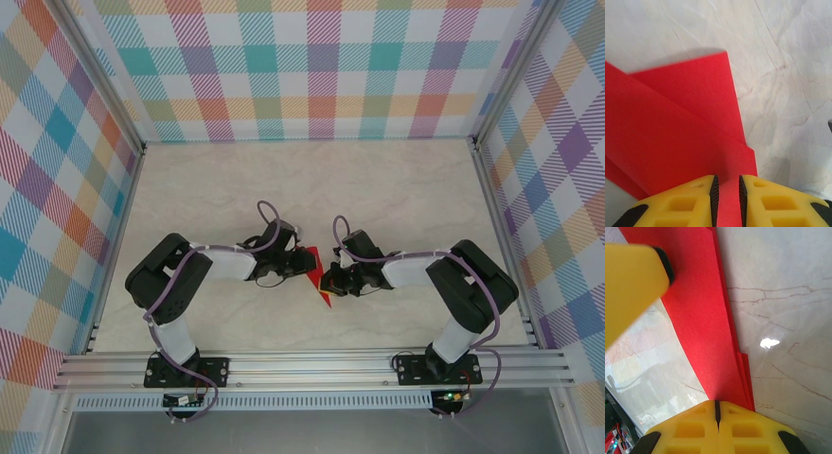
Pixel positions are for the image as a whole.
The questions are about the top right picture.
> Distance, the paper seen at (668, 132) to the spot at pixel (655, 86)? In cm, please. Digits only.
1.9
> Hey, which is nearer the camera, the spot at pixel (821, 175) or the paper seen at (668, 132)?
paper seen at (668, 132)
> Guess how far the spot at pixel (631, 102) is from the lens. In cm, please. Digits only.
6.6
